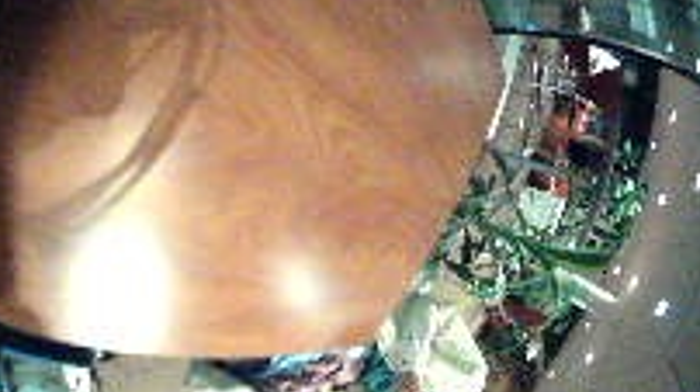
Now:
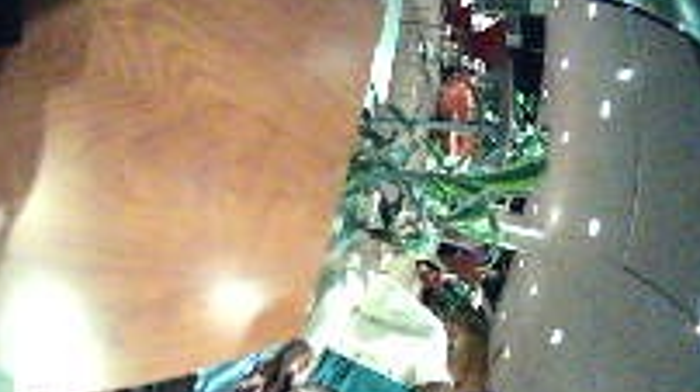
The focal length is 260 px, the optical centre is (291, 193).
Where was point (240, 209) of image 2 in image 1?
[363, 256]
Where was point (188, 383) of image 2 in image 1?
[265, 359]
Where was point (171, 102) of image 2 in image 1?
[341, 190]
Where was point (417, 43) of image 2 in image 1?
[533, 67]
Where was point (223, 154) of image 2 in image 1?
[363, 221]
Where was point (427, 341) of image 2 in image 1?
[468, 378]
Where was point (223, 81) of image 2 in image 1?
[374, 173]
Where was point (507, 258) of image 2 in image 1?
[578, 315]
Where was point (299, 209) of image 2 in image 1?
[395, 257]
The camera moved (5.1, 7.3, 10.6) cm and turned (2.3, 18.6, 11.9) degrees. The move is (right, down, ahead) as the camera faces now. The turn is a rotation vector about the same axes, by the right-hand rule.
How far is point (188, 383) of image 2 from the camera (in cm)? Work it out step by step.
Match in image 1: (265, 359)
Lens distortion: too large to triangulate
Depth ≈ 41.5 cm
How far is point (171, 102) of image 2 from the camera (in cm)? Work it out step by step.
Match in image 1: (341, 190)
Lens distortion: too large to triangulate
Depth ≈ 17.4 cm
